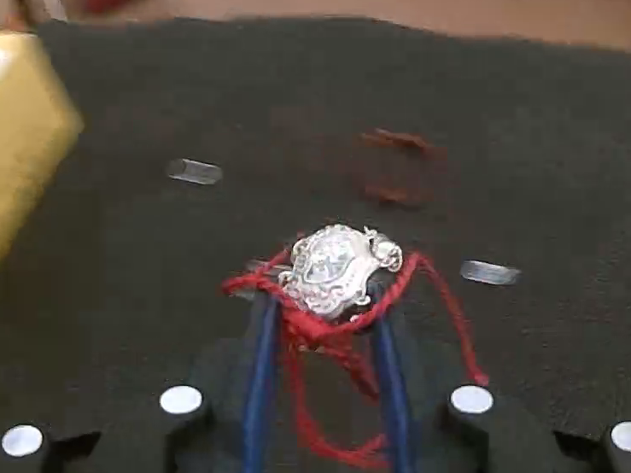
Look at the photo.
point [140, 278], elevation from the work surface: 0cm
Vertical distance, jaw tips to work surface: 16cm
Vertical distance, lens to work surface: 28cm
